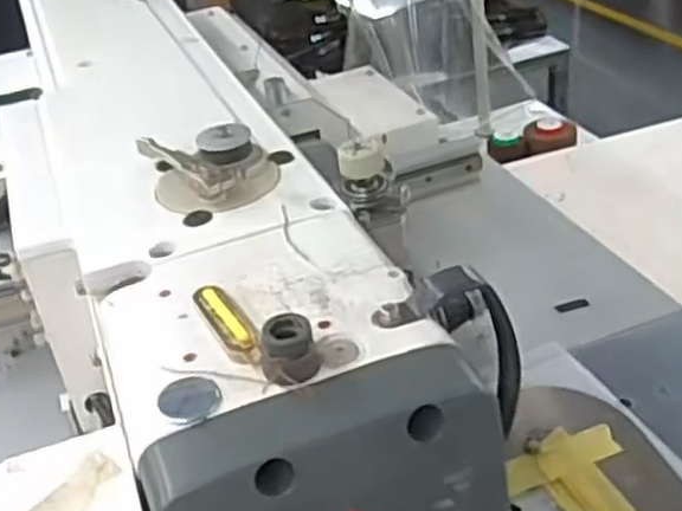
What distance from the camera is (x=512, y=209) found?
0.804m

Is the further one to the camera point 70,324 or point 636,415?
point 636,415

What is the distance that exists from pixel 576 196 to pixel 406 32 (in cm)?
34.8

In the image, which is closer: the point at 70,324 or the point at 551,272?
the point at 70,324

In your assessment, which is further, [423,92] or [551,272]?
[423,92]

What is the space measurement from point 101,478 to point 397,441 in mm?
90

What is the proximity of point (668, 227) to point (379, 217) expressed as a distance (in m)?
0.510

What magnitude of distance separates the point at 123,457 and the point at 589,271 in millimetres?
543

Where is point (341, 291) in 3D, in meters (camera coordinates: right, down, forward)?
(0.000, 0.013, 0.310)

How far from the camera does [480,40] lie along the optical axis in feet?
3.677

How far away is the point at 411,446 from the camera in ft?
0.874

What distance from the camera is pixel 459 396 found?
0.268 m

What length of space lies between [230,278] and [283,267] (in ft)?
0.067

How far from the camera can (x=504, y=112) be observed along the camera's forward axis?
48.54 inches

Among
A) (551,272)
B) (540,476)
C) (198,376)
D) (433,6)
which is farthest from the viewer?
(433,6)

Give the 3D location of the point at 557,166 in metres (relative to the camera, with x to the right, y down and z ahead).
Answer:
(0.220, -0.092, 0.896)

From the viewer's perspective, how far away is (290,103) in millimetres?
827

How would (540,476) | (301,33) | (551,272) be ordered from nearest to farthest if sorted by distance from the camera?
(540,476), (551,272), (301,33)

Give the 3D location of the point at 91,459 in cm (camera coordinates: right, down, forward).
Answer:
(-7.8, 6.4, 26.9)

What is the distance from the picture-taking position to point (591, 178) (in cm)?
88.7

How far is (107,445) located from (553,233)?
0.575 metres

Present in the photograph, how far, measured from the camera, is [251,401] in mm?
267

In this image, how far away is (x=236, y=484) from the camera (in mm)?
252
